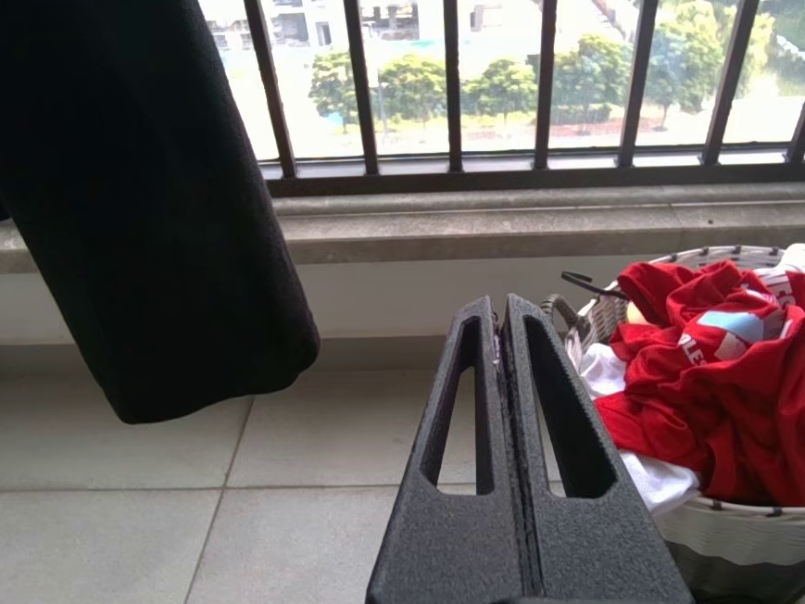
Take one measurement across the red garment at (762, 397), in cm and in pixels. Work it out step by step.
True size ≈ 20.2 cm
Endpoints: (746, 503), (782, 271)
Size in the image = √((782 - 746)² + (503 - 271)²) = 235 px
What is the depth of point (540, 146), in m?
0.871
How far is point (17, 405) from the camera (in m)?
1.031
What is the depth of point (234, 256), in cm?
28.4
